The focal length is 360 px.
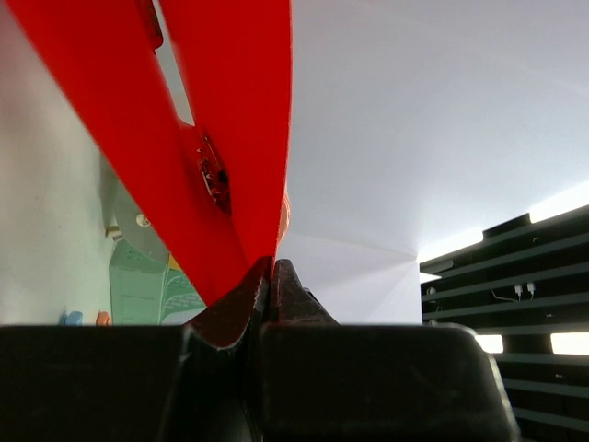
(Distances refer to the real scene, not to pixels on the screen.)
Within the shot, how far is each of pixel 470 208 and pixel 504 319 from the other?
5.425ft

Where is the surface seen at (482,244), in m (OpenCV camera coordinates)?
(1.360, 0.139, 2.501)

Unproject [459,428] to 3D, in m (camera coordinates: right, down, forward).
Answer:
(0.014, 0.016, 0.028)

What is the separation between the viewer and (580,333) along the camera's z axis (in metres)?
1.829

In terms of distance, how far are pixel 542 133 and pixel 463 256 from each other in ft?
7.118

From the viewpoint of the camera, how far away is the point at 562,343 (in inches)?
74.75

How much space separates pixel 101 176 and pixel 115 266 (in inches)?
8.02

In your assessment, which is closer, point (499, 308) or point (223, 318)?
point (223, 318)

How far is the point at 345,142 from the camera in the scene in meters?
0.759

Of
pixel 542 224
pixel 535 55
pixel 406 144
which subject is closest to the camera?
pixel 535 55

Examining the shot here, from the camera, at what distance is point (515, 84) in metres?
0.570

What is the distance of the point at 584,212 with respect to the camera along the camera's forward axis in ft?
6.270

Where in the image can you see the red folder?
[221, 138]

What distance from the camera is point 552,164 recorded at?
2.522ft

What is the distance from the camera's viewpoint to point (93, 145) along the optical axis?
0.402 meters

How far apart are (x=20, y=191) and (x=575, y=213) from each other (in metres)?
2.447

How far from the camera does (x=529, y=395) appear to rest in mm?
2028

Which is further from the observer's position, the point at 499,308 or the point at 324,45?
the point at 499,308
